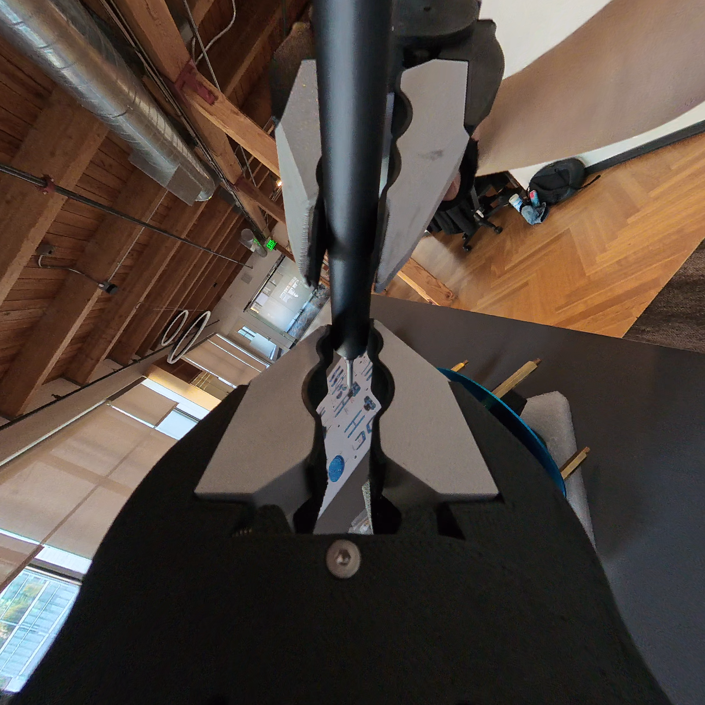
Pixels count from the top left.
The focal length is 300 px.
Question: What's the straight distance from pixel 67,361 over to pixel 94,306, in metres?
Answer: 1.014 m

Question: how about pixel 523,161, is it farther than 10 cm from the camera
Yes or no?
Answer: yes

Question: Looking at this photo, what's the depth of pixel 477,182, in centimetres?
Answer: 301.4 cm

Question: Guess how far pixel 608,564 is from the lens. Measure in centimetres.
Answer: 16.2 cm

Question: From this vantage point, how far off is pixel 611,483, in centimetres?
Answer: 18.1 cm

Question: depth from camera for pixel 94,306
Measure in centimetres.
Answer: 418.4 cm

